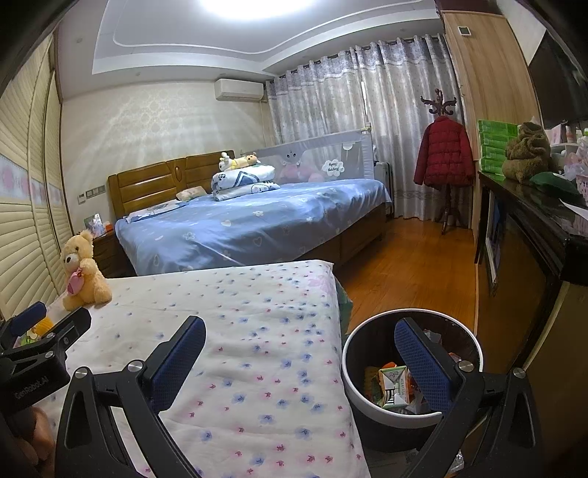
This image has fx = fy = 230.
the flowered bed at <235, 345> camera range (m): 0.28
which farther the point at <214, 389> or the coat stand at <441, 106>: coat stand at <441, 106>
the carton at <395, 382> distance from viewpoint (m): 0.20
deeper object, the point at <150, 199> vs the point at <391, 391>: point at <150, 199>
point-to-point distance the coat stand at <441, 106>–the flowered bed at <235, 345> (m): 2.42
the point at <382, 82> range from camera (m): 1.87
